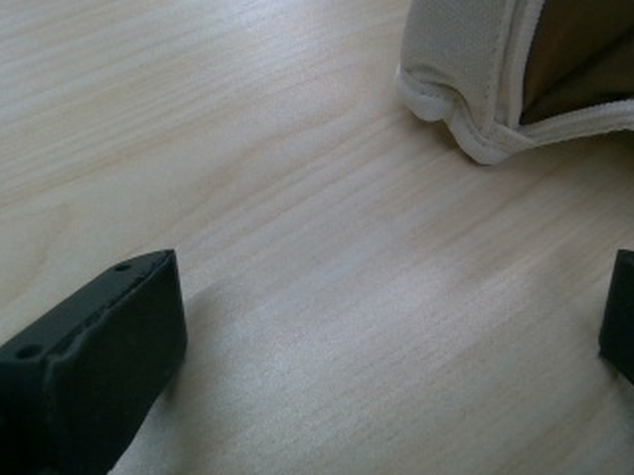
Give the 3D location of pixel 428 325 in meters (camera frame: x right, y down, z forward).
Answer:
(0.029, 0.023, 0.109)

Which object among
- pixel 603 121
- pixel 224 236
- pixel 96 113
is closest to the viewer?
pixel 603 121

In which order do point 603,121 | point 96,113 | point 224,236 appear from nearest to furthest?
point 603,121 → point 224,236 → point 96,113

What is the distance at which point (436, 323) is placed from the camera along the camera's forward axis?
0.11m

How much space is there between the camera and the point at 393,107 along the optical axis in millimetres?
140

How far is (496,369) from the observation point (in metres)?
0.10

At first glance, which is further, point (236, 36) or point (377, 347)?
point (236, 36)

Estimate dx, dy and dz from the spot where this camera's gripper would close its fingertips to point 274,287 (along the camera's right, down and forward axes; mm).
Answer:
(-29, 6, 3)

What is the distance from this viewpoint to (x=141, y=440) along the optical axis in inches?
4.02

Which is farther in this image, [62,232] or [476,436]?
[62,232]

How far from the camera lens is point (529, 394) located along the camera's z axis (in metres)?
0.10

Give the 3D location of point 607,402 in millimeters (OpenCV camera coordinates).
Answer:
(70, 40, 98)

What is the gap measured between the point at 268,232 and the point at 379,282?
3.4 centimetres

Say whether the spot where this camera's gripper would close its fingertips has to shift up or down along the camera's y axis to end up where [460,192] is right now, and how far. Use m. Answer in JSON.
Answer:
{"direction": "up", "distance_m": 0.021}

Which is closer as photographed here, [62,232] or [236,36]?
[62,232]

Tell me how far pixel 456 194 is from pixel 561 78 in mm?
41

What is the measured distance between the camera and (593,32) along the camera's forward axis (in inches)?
3.26

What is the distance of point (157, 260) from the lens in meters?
0.08

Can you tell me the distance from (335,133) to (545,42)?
0.07 metres

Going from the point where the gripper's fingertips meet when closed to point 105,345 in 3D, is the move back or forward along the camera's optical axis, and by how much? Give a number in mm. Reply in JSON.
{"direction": "back", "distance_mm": 45}

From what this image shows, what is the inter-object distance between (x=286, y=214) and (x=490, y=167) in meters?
0.06

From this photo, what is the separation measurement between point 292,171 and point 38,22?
11.7 cm

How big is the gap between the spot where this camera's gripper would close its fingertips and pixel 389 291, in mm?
7

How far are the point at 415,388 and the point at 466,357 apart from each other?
15 millimetres

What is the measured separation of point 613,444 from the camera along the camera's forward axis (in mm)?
94

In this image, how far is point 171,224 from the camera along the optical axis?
126 mm

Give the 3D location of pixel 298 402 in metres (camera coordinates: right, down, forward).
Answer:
(-0.004, 0.040, 0.103)
